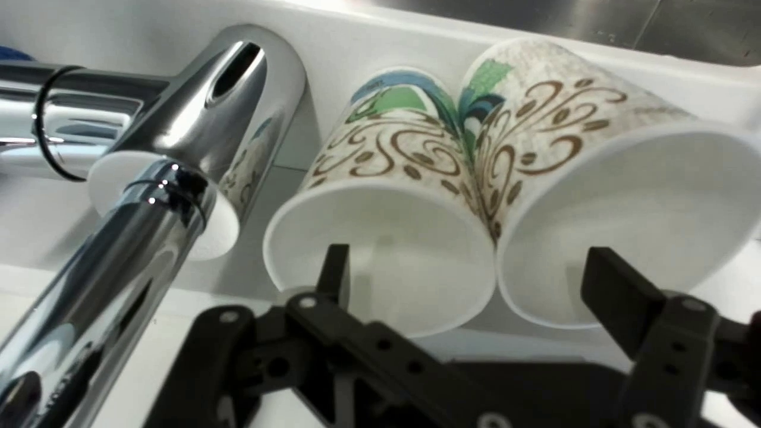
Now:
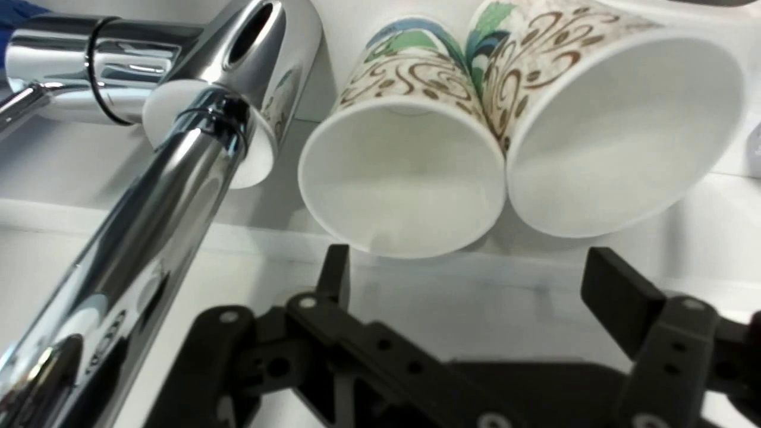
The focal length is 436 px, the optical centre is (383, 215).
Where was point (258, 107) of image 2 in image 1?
[222, 171]
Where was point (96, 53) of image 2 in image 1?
[48, 106]
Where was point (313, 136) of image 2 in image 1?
[278, 213]
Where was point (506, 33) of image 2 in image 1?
[501, 99]
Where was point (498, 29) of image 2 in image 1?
[492, 92]
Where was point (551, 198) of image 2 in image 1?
[547, 285]
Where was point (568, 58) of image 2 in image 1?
[568, 144]
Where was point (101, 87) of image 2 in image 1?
[51, 142]
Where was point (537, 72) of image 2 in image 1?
[533, 155]
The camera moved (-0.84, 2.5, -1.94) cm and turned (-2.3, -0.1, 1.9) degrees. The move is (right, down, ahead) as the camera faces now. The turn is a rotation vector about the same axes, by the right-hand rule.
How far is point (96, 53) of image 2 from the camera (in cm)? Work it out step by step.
In image 1: (48, 106)
Lens distortion: small
With the camera's turn undone = (48, 106) rotated by (2.3, 0.1, -1.9) degrees = (42, 99)
Parallax in x = 42 - 96 = -54 px
Pixels from centre = 42 - 383 = -341 px
Depth = (focal length * move right - pixels from centre * move ahead) / parallax = (436 * (-0.84) - (-341) * (-1.94)) / (-54) = (-366.24 - 661.54) / (-54) = -1027.78 / (-54) = 19.0 cm
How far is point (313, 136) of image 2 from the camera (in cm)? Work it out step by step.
In image 1: (278, 213)
Lens distortion: small
With the camera's turn undone = (278, 213) rotated by (2.3, 0.1, -1.9) degrees = (278, 199)
Parallax in y = 199 - 136 = 63 px
Pixels from centre = 199 - 215 = -16 px
Depth = (focal length * move down - pixels from centre * move ahead) / parallax = (436 * 2.5 - (-16) * (-1.94)) / 63 = (1090 - 31.04) / 63 = 1058.96 / 63 = 16.8 cm
